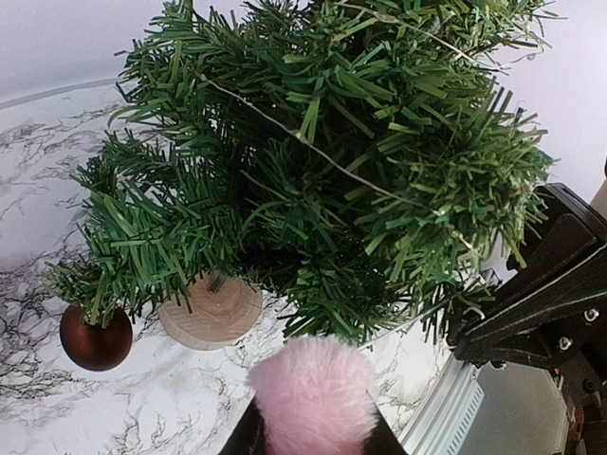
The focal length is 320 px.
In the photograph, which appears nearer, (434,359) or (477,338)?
(477,338)

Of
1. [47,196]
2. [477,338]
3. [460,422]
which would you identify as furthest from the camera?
[460,422]

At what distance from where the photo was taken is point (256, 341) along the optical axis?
35.4 cm

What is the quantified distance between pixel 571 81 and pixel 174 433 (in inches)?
34.96

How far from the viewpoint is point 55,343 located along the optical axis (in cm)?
23.6

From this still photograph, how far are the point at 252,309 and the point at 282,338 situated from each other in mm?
76

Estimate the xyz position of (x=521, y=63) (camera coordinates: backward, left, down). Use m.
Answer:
(-0.528, -0.465, -0.375)

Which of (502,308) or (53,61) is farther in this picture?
(53,61)

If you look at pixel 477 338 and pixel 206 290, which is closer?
pixel 477 338

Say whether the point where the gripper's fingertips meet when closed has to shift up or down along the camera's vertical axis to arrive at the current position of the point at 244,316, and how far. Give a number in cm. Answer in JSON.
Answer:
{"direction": "down", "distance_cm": 3.0}

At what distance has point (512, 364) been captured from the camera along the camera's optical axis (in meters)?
0.594

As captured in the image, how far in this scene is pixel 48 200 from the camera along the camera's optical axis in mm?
296

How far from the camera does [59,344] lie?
238mm

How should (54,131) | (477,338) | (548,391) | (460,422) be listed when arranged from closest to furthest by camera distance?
(477,338), (54,131), (460,422), (548,391)

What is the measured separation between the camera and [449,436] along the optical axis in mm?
411

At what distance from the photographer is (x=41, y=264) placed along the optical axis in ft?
0.857

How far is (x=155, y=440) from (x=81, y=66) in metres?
0.550

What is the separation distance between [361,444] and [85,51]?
59.5 centimetres

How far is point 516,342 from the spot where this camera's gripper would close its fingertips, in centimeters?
9.2

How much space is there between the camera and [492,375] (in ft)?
1.768

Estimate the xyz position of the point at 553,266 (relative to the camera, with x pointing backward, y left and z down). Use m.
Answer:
(-0.099, -0.095, 0.013)

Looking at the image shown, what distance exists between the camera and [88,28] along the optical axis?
0.342 metres

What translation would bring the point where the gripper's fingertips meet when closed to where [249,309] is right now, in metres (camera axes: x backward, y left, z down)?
(-0.224, 0.062, 0.024)

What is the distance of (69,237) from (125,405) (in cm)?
19.4

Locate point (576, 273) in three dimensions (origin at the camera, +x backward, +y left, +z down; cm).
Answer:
(-9.3, -10.3, 1.5)

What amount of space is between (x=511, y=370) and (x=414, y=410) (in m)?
0.356

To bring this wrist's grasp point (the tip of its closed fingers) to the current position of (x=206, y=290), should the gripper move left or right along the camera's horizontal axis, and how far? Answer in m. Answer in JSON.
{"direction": "left", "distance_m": 0.104}
